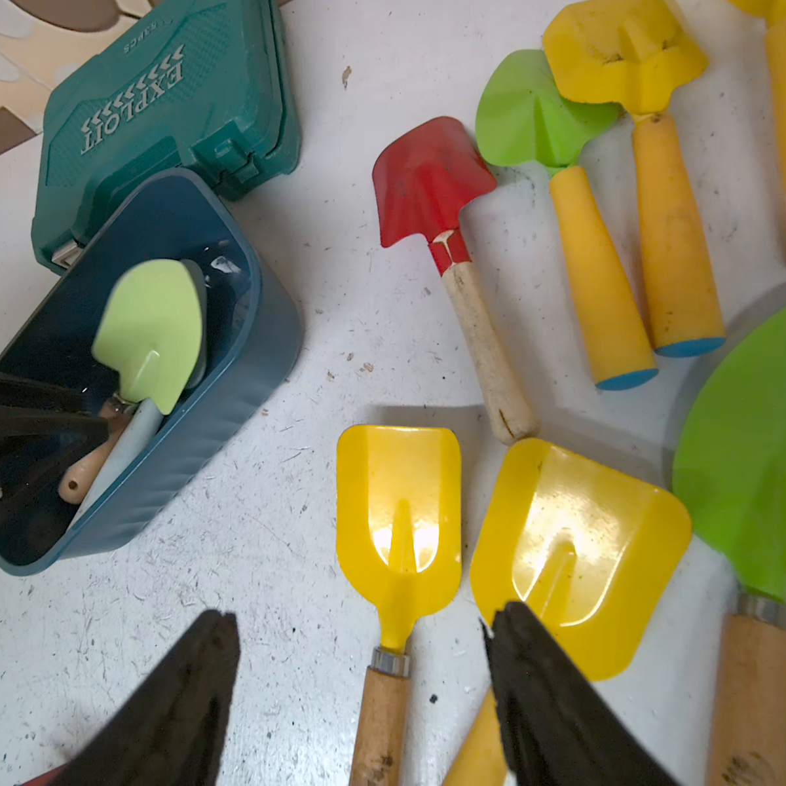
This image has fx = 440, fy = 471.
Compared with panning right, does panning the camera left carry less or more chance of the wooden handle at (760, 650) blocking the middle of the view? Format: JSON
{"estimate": "less"}
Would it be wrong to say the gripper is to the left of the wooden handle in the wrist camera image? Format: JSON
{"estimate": "no"}
